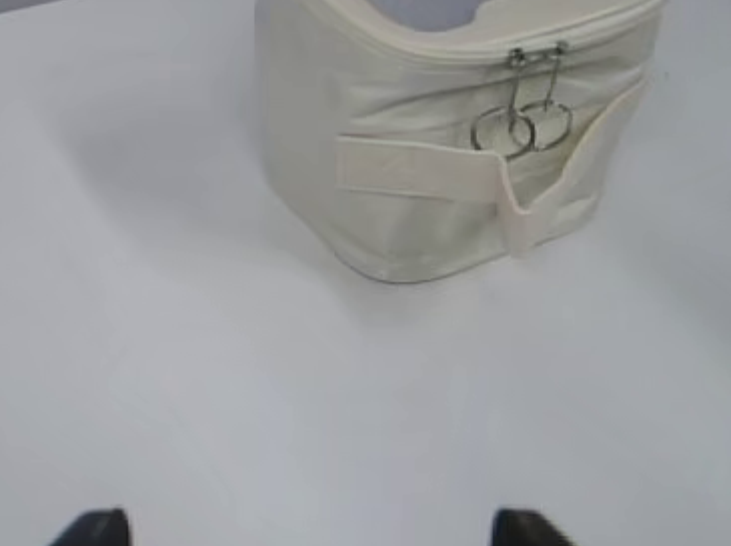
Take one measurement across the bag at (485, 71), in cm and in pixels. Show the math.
Actual size ~ 18.7 cm
Opposite edges: (260, 102), (651, 49)
Size in pixels = sqrt((651 - 260)**2 + (102 - 49)**2) = 395 px
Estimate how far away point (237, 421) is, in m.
0.43
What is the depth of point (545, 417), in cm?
43.8
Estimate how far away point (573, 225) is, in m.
0.52
